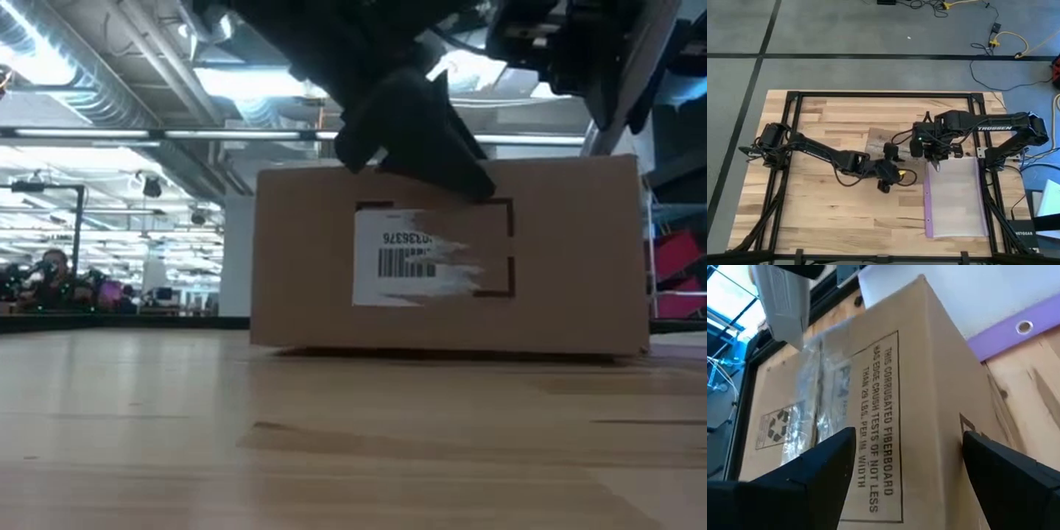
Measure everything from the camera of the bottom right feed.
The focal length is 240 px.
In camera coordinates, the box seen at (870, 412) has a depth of 12 centimetres.
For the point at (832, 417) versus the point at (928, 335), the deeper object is the point at (832, 417).
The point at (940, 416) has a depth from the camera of 10 centimetres.
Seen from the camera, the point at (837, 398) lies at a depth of 14 centimetres.
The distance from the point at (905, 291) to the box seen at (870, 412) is 7 centimetres.
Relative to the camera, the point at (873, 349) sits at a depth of 13 centimetres.
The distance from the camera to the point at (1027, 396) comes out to 20 centimetres.
